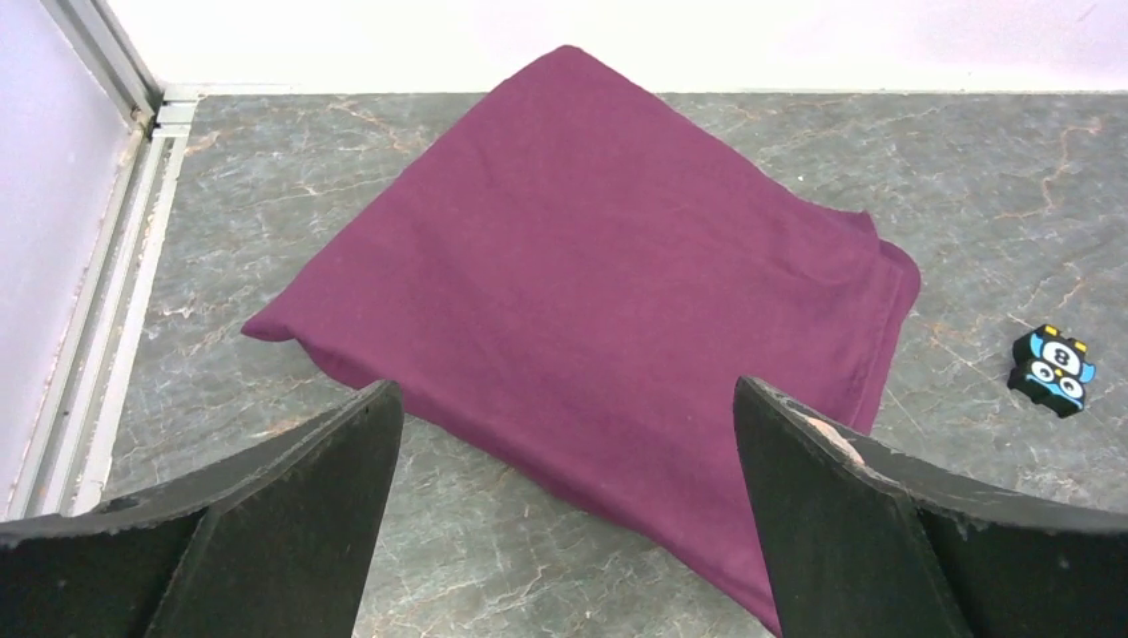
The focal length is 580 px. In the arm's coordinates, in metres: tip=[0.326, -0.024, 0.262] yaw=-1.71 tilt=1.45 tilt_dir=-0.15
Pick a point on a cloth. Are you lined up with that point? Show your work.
Cloth: at (581, 271)
Spot straight below the gripper: (531, 561)
Error right in the image ≈ 0.026 m
Error up in the image ≈ 0.175 m
Image right, in the arm's axes = (cos(yaw), sin(yaw)) = (cos(-1.71), sin(-1.71)) = (-0.139, -0.990)
Image up, in the arm's axes = (-sin(yaw), cos(yaw)) = (0.990, -0.139)
Move = error right × image right + error up × image up = 0.026 × (-0.139, -0.990) + 0.175 × (0.990, -0.139) = (0.170, -0.050) m
New position = tip + move = (0.326, -0.024) + (0.170, -0.050) = (0.496, -0.074) m
Distance to move = √(0.170² + (-0.050)²) = 0.177 m
Lined up (within 0.02 m)? 0.177 ≥ 0.02, so no
